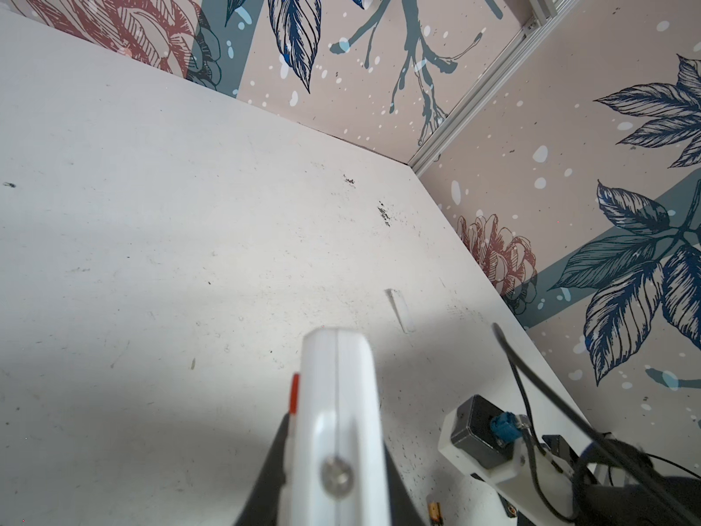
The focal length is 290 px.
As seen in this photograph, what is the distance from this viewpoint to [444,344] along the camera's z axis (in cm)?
45.5

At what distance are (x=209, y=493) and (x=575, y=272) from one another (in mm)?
743

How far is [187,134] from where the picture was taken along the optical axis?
36.3 centimetres

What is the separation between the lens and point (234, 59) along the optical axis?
1.577 feet

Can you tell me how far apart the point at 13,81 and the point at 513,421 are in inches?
20.08

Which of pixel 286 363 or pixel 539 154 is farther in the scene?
pixel 539 154

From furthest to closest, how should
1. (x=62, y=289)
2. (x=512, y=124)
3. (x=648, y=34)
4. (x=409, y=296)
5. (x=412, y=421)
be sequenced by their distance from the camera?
(x=512, y=124)
(x=648, y=34)
(x=409, y=296)
(x=412, y=421)
(x=62, y=289)

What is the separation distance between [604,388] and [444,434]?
602mm

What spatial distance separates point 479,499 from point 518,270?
534 mm

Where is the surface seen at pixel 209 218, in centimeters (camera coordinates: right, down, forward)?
(-15.5, -4.5, 30.9)

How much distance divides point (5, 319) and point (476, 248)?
84.2 cm

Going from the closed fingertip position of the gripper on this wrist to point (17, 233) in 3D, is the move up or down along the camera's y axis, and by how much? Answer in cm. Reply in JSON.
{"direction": "up", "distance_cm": 6.8}

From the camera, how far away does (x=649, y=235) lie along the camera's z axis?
1.921 ft

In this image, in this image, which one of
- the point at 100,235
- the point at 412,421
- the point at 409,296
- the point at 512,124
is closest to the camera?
the point at 100,235

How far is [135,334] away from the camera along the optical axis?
20.6cm

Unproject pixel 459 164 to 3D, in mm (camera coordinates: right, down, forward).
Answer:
(295, -254, 836)

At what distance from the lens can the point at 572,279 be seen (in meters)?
0.666

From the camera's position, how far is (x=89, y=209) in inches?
9.18

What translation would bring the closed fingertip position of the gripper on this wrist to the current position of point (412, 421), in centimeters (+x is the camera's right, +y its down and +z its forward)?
(7.3, 11.0, 23.4)

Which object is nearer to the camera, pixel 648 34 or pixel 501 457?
pixel 501 457

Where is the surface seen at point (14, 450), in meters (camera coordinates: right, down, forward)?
(-0.177, 0.092, 0.142)

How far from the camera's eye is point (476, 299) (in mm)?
617

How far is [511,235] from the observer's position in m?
0.748

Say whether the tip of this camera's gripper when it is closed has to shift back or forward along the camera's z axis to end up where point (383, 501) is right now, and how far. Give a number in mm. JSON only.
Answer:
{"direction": "back", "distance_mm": 47}

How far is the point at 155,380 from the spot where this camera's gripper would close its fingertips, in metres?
0.168

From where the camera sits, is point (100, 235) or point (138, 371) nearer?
point (138, 371)

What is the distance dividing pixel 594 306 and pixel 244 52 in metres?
0.804
